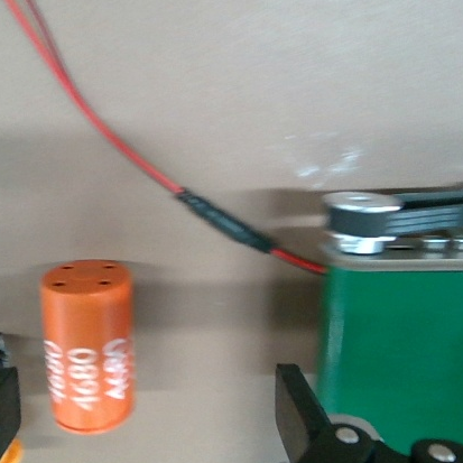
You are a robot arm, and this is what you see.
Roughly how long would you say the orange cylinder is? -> 0.089 m
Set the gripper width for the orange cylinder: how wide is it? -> 0.043 m
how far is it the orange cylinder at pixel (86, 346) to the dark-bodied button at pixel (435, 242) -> 0.165 m
